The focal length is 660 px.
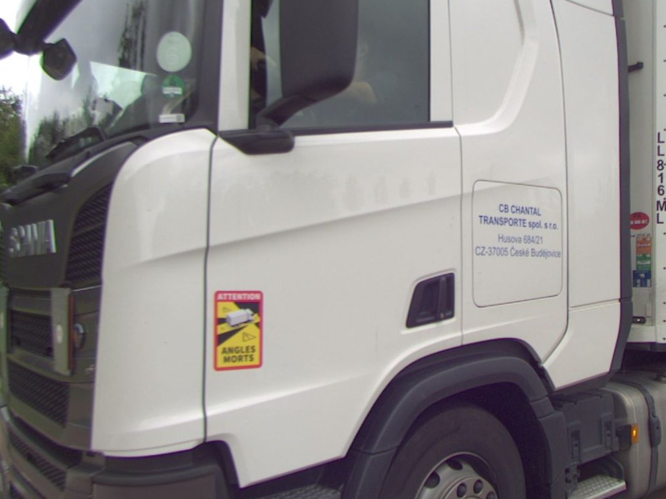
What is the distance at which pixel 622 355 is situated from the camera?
488cm

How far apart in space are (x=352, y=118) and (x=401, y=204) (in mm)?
375

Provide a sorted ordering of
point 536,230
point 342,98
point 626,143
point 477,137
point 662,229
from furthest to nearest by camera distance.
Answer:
point 662,229 → point 626,143 → point 536,230 → point 477,137 → point 342,98

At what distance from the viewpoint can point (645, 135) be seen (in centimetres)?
363

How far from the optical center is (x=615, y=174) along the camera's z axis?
3.45m

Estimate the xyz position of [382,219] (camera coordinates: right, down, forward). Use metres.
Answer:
(0.20, -0.11, 2.56)

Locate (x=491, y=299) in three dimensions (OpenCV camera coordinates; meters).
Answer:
(0.70, 0.21, 2.82)

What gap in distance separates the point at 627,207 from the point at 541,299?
917 mm

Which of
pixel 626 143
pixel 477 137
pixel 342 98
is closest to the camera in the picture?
pixel 342 98

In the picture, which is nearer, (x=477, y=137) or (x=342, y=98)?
(x=342, y=98)

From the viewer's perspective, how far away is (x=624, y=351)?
15.0ft

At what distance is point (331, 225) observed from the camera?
249 cm

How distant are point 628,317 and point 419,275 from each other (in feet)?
4.98

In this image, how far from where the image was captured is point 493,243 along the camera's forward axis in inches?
113

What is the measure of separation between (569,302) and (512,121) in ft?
2.95

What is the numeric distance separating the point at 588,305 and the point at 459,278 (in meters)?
0.94

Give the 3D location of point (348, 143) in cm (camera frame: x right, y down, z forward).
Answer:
(7, -39, 254)

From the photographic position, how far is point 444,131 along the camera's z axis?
8.69ft

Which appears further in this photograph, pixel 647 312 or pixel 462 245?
pixel 647 312

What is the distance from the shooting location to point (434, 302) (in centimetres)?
269

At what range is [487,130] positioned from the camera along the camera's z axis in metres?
3.04

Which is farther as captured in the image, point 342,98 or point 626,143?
point 626,143

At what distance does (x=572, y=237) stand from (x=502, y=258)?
0.52m
